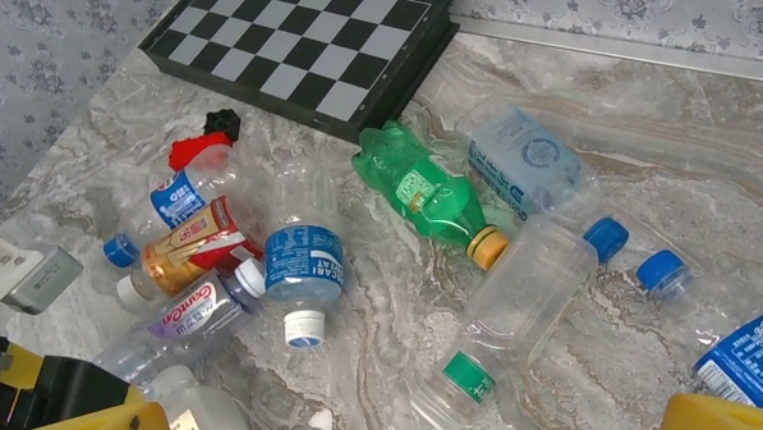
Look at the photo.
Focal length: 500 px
**Would the white cap at (302, 325) have to move rightward in the image to sit directly above or below the green bottle at (439, 200)?**
Yes.

**If a caption for this image read 'the white-capped bottle at (304, 248) is on the right, the green bottle at (439, 200) is on the left', would the caption contain an error?**
Yes.

**Seen from the wrist camera, if the arm fetches the white cap at (302, 325) and brings it back to the gripper's starting point, is the trip out a move to the left?**
Yes.

